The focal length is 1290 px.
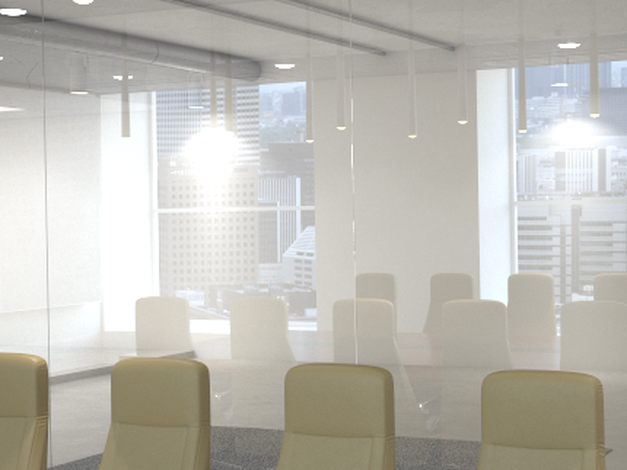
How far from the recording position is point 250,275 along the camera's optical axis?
7.04 meters

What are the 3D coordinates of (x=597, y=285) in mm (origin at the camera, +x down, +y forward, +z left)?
(242, 6116, -1359)

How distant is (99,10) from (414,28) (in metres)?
1.97

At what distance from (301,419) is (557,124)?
218 cm

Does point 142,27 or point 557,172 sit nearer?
point 557,172

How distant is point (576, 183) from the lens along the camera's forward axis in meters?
6.15

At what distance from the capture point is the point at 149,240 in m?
7.35

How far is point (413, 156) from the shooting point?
258 inches

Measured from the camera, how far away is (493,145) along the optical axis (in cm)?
636

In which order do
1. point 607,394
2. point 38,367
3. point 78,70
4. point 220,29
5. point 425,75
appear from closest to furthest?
point 38,367, point 607,394, point 425,75, point 220,29, point 78,70

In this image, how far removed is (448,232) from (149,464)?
2082 mm

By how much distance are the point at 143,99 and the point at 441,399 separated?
7.86ft

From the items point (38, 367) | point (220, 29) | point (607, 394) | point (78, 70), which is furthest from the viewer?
point (78, 70)

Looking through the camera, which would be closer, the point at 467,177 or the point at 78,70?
the point at 467,177

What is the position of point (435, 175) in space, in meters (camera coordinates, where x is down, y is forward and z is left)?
(-0.30, 6.51, -0.62)

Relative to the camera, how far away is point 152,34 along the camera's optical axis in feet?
24.0

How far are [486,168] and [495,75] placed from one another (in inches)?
18.3

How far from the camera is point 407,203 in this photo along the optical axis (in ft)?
21.6

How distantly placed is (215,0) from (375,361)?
215cm

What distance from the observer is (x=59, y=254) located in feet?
25.1

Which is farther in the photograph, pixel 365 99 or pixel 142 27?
pixel 142 27

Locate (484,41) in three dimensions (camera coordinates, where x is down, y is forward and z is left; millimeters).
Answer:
(-960, 6364, -850)

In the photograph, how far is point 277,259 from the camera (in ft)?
22.8
